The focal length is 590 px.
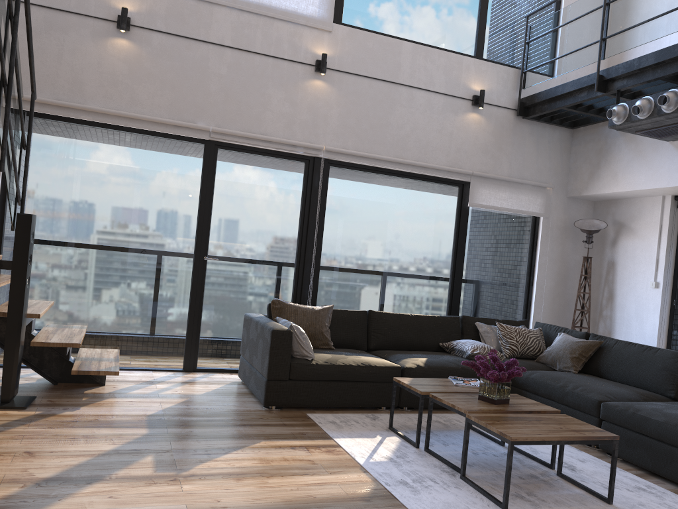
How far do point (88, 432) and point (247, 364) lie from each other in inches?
62.1

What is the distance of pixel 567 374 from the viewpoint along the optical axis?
470cm

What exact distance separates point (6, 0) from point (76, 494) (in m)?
2.43

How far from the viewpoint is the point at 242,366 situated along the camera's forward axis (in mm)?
4888

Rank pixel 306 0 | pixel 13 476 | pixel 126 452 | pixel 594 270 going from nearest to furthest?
pixel 13 476 → pixel 126 452 → pixel 306 0 → pixel 594 270

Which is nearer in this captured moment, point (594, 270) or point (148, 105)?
point (148, 105)

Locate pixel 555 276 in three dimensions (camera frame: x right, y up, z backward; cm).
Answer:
(238, -14, -648)

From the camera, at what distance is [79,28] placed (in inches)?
186

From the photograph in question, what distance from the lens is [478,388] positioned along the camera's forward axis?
3868 millimetres

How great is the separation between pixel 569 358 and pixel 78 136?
14.6 feet

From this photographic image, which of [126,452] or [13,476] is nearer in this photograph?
[13,476]

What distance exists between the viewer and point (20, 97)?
3.48 m

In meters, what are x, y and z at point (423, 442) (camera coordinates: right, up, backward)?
(0.54, -1.14, -3.73)

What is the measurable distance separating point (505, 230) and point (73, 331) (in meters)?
4.33

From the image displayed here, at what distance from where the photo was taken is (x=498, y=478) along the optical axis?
3.20 metres

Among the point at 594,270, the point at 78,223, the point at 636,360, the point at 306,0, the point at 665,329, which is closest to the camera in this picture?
the point at 636,360

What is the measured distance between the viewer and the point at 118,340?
4978mm

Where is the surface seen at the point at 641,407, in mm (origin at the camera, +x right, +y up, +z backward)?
(1925, -913, -3732)

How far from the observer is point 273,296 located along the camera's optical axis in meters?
5.45

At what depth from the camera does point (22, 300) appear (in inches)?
144

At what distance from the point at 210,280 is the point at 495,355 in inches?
108

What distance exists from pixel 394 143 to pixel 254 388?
9.01ft

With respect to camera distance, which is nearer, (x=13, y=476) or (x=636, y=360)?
(x=13, y=476)
